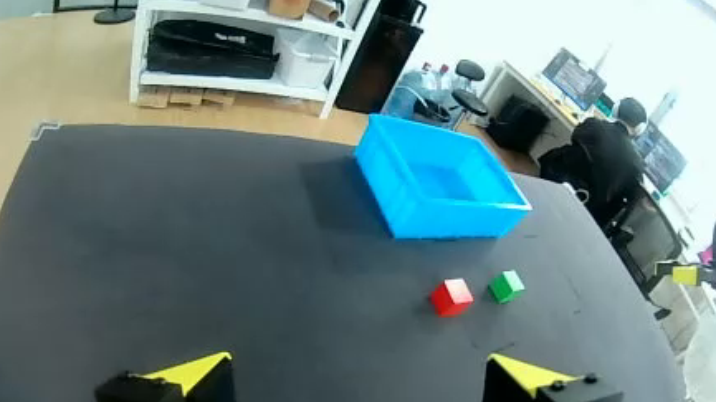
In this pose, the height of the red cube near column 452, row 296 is 28 millimetres.
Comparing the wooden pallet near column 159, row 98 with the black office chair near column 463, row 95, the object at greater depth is the black office chair.
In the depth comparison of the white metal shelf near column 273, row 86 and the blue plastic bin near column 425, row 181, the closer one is the blue plastic bin.
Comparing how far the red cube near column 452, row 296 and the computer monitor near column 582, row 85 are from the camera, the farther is the computer monitor.
